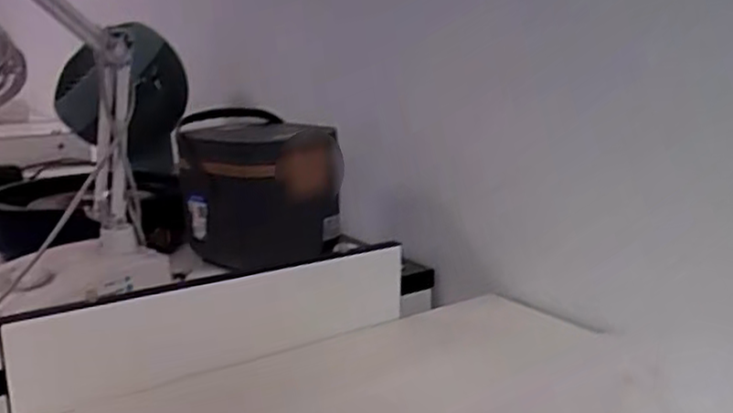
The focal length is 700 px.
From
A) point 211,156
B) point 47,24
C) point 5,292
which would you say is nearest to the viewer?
point 5,292

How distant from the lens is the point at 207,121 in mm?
986

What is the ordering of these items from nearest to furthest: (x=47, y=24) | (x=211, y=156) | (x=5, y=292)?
1. (x=5, y=292)
2. (x=47, y=24)
3. (x=211, y=156)

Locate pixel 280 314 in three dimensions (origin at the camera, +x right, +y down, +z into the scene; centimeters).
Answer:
(-9.6, 12.1, 78.0)

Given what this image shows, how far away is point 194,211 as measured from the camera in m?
0.94

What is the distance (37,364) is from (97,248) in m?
0.14

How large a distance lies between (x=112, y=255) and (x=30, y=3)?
0.29 meters

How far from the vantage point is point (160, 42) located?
4.371ft

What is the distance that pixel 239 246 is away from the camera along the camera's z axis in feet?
3.14

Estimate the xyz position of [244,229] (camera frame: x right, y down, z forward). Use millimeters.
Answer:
(-165, 32, 949)

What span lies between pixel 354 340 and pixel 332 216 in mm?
284

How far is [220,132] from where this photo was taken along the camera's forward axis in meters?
0.96

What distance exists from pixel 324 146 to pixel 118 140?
0.24 meters

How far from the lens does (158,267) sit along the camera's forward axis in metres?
0.80

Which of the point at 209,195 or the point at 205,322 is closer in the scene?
the point at 205,322

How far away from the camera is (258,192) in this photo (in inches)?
35.92

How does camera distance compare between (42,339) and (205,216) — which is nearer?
(42,339)

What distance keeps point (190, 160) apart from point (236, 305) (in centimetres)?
24.1

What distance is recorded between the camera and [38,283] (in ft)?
2.39

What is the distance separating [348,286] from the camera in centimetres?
79.0

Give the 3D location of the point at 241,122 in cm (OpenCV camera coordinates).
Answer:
(-18.0, -12.1, 101.3)

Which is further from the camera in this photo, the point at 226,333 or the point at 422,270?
the point at 422,270

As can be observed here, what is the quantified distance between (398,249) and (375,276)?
0.146 ft
